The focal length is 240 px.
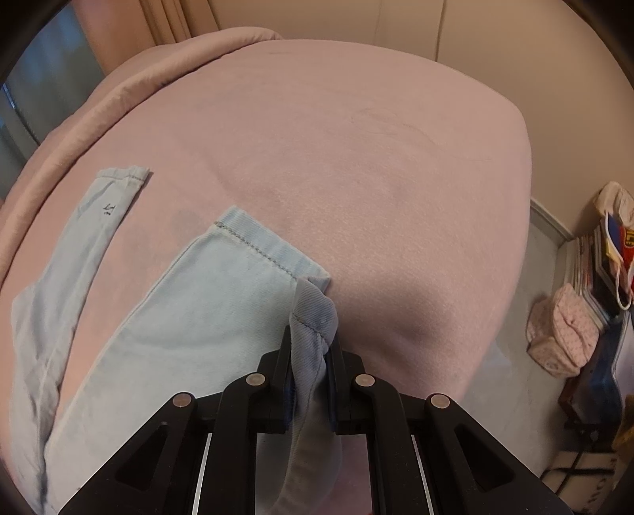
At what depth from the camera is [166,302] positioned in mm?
129

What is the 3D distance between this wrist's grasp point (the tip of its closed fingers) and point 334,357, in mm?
41

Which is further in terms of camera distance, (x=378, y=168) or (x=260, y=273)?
(x=378, y=168)

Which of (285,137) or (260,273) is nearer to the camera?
(260,273)

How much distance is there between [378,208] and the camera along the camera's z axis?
0.474 ft

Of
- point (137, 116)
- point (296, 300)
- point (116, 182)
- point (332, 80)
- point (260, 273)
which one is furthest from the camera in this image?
point (137, 116)

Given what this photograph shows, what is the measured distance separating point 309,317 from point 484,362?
0.094 meters

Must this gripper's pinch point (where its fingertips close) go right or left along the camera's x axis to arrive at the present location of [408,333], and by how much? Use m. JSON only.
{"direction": "right", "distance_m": 0.044}

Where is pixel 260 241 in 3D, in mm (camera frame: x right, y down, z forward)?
(-32, -15, 137)

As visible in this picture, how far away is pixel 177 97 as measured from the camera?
12.07 inches

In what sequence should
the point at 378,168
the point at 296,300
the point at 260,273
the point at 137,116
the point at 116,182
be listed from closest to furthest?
the point at 296,300 → the point at 260,273 → the point at 378,168 → the point at 116,182 → the point at 137,116

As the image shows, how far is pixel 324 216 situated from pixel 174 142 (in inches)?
8.44

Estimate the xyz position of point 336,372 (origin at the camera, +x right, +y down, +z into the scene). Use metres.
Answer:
(0.007, 0.037, 0.081)

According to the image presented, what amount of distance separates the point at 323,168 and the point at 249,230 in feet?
0.231

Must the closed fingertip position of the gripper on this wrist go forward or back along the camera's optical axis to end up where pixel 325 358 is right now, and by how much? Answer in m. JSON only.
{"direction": "back", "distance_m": 0.035}

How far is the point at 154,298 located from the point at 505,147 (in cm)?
32.0

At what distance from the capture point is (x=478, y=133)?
0.572 feet

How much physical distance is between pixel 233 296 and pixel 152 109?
0.442 metres

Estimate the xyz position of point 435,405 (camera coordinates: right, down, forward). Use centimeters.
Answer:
(3.7, 4.3, 6.2)

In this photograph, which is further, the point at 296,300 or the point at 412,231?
the point at 412,231

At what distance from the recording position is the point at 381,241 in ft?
0.440

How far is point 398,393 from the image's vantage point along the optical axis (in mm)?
68

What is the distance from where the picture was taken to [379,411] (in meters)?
0.061

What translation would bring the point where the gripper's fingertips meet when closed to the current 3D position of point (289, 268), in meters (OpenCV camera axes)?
(-0.015, -0.036, -0.001)

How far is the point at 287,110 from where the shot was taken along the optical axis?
211 mm

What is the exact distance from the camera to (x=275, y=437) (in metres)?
0.089

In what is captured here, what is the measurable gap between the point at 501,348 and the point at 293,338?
109 mm
